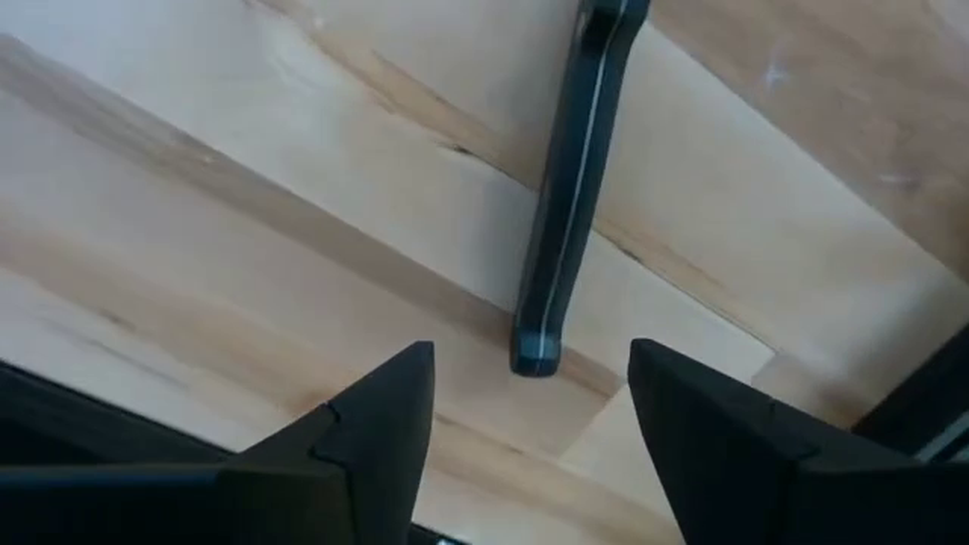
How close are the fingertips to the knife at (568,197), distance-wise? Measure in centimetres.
About 4.2cm from the knife at (568,197).
